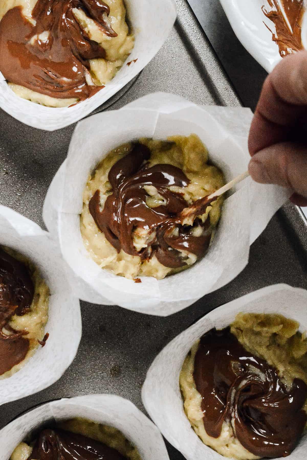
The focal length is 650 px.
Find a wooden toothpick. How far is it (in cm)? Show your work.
Pixel: (206, 201)
Edge pixels: (178, 222), (247, 171)
Apparent size = √((247 − 178)² + (222 − 171)²) = 86 px
True size ≈ 3.4 cm
Depth = focal length × true size / apparent size = 650 × 3.4 / 86 = 25.7 cm
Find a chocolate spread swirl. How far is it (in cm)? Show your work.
Pixel: (146, 216)
Edge pixels: (112, 167), (186, 260)
Apparent size = √((186 − 112)² + (260 − 167)²) = 119 px
True size ≈ 4.9 cm
Depth = focal length × true size / apparent size = 650 × 4.9 / 119 = 26.8 cm
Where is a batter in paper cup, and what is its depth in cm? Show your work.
Pixel: (149, 207)
Edge pixels: (104, 266), (200, 141)
Apparent size = √((200 − 104)² + (266 − 141)²) = 158 px
True size ≈ 6.5 cm
Depth = focal length × true size / apparent size = 650 × 6.5 / 158 = 26.7 cm
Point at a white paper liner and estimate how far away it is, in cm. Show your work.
Pixel: (233, 216)
Edge pixels: (73, 277), (251, 118)
Apparent size = √((251 − 73)² + (277 − 118)²) = 239 px
True size ≈ 9.3 cm
Depth = focal length × true size / apparent size = 650 × 9.3 / 239 = 25.3 cm
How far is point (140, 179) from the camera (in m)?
0.27
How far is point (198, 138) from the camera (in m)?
0.26
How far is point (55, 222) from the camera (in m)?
0.25
